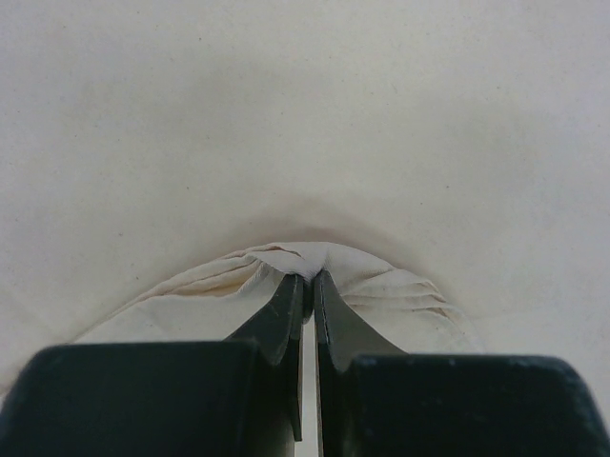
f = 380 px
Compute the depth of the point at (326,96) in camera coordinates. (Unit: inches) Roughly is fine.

6 inches, roughly.

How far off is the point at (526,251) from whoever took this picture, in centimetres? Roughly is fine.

Estimated at 19 centimetres.

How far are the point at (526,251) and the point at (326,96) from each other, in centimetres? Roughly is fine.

Straight line: 13 centimetres.

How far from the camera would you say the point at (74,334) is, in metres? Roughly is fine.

It's roughly 0.18 metres from the lens.

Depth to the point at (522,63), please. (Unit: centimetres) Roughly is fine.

Around 17 centimetres.

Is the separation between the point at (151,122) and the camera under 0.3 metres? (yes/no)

yes

